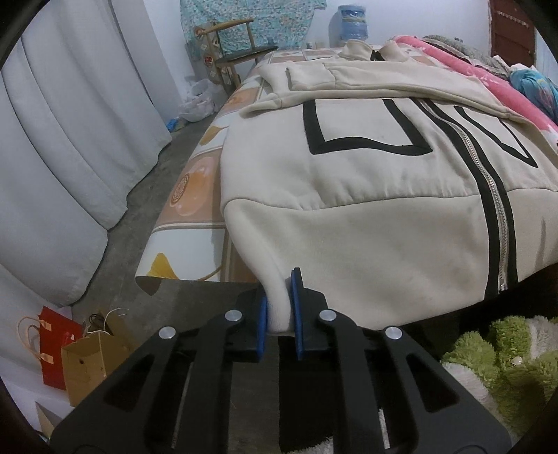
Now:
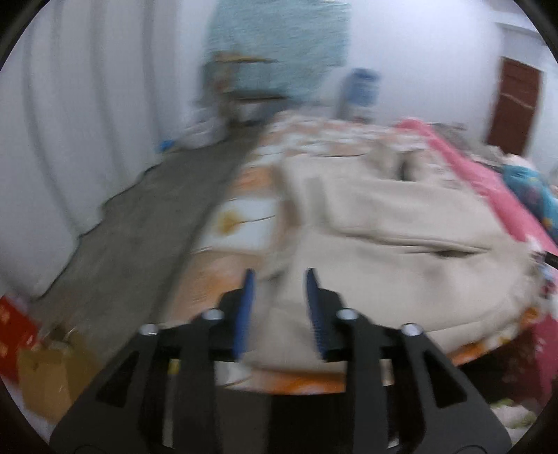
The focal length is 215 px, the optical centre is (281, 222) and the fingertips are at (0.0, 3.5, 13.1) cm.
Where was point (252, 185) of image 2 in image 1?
[236, 102]
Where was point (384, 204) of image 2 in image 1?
[348, 70]
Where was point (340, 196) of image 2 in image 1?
[303, 69]
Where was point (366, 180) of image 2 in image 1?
[333, 62]
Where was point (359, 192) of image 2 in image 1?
[322, 66]
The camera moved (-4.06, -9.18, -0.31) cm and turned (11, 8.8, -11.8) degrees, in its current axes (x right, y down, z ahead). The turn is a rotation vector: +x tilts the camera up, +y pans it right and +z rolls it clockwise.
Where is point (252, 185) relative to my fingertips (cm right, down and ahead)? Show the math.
Same point in image 1: (236, 102)
Lens distortion: too large to triangulate
Depth ~ 32.8 cm
Right of the camera ~ -4.4 cm
Down from the camera ~ -5.8 cm
From the fingertips = (right, down, depth) - fingertips = (-4.4, -5.8, 32.8) - (0.0, 3.5, 13.1) = (-4.4, -9.3, 19.7) cm
Would the fingertips close on that exact spot? no
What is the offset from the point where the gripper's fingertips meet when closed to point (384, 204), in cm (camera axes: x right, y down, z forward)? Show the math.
Same point in image 1: (348, 70)
Lens distortion: too large to triangulate
Depth ~ 28.0 cm
Right of the camera ~ 14.7 cm
Down from the camera ~ -2.6 cm
From the fingertips = (right, down, depth) - fingertips = (14.7, -2.6, 28.0) - (0.0, 3.5, 13.1) = (14.7, -6.1, 14.9) cm
Would the fingertips close on that exact spot? no
